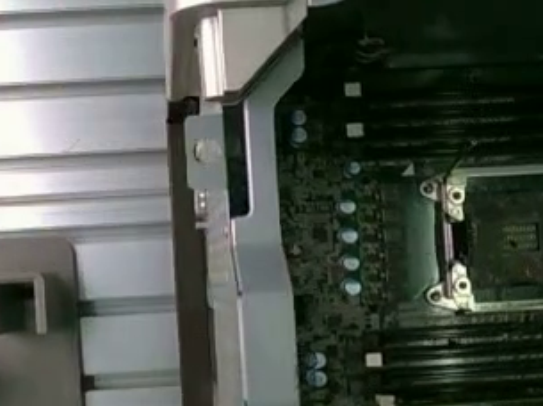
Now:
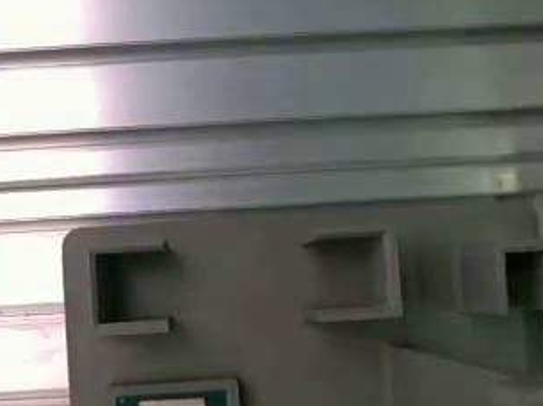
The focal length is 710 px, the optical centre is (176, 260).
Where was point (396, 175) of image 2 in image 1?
out of view
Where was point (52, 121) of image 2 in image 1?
out of view
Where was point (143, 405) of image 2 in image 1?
out of view
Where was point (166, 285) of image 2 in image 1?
out of view
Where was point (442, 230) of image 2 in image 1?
out of view
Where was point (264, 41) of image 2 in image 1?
out of view
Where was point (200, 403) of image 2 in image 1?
out of view
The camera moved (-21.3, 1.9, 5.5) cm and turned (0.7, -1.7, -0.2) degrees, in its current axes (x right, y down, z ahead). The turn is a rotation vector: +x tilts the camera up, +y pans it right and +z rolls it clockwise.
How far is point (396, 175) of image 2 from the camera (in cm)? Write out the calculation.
Same point in image 1: out of view, so can't triangulate
Estimated depth ~ 33.0 cm
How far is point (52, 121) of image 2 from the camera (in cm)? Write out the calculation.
Same point in image 1: out of view, so can't triangulate
Estimated depth ~ 33.1 cm
